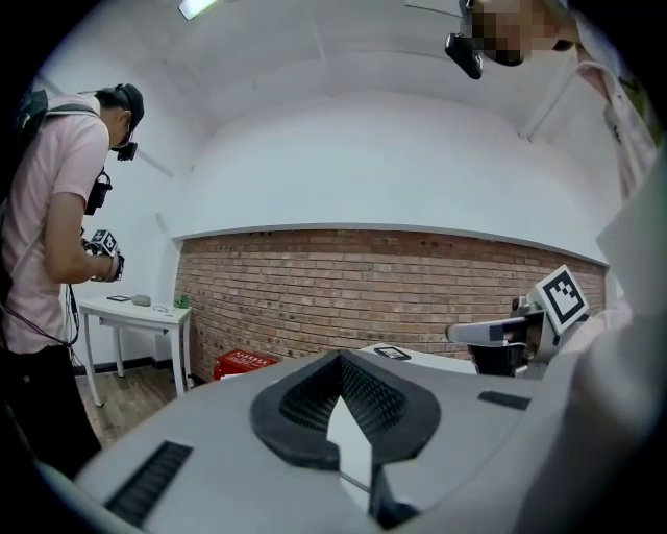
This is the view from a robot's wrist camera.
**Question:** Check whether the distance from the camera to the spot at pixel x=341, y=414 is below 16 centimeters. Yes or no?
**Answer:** no

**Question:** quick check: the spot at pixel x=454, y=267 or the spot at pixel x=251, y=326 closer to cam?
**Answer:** the spot at pixel x=454, y=267

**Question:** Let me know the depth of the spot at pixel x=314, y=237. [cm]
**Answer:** 105.5 centimeters

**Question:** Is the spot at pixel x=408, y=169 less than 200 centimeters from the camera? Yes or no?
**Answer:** yes

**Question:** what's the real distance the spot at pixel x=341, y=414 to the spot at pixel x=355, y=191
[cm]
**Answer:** 103.1 centimeters

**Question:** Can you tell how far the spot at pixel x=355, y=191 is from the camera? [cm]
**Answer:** 91.1 centimeters

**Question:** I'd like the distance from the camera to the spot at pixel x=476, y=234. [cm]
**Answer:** 76.6 centimeters

